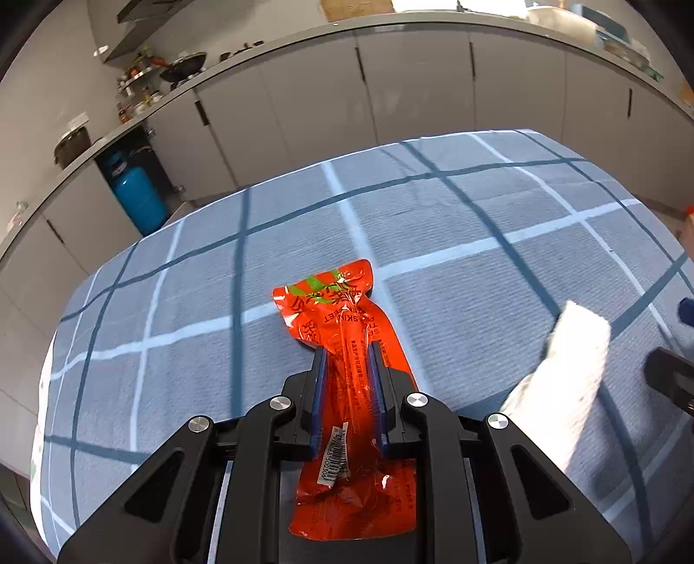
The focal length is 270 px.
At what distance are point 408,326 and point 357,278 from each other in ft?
0.145

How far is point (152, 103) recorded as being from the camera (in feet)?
3.562

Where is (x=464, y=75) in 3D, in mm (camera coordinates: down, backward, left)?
(-791, -705, -454)

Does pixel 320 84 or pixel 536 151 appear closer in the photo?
pixel 536 151

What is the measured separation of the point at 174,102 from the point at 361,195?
144.5 cm

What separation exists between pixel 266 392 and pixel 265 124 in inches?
49.32

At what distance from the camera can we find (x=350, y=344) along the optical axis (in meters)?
0.131

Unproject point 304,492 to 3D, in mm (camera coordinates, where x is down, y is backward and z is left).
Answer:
(87, -87, 17)

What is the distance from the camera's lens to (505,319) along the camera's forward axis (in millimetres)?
140

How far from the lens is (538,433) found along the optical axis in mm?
83

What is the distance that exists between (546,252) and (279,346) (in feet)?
0.676

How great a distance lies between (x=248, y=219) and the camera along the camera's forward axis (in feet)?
0.889

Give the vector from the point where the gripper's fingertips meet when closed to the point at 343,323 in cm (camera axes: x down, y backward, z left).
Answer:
(-1.4, -1.2, 0.0)

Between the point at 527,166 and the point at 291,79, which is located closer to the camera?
the point at 527,166

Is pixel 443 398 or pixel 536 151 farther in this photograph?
pixel 536 151

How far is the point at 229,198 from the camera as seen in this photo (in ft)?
1.048

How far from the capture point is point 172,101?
0.944m

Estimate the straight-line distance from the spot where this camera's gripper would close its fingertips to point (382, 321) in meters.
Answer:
0.029

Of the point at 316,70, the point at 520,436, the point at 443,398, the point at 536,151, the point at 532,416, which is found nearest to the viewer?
the point at 520,436

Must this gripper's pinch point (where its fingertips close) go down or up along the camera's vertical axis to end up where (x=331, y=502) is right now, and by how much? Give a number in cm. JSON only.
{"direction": "down", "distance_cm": 5.5}

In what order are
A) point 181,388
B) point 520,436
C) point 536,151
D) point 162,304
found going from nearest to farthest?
point 520,436 → point 181,388 → point 162,304 → point 536,151

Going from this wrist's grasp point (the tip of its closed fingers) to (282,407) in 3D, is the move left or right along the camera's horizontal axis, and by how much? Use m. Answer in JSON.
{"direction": "left", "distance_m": 0.019}

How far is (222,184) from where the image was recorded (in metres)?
1.366

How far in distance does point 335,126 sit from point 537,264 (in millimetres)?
1101

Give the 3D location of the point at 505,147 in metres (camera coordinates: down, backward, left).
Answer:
(-0.184, -0.276, -0.215)

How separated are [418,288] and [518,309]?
0.221 feet

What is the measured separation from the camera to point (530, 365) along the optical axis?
118mm
